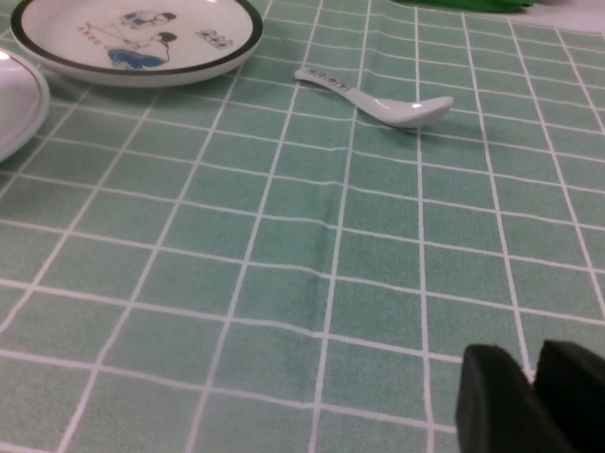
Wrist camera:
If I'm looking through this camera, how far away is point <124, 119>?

39.9 centimetres

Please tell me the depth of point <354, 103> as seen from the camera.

43.9 centimetres

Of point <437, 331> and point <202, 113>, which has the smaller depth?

point <437, 331>

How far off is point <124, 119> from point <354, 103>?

16.8 centimetres

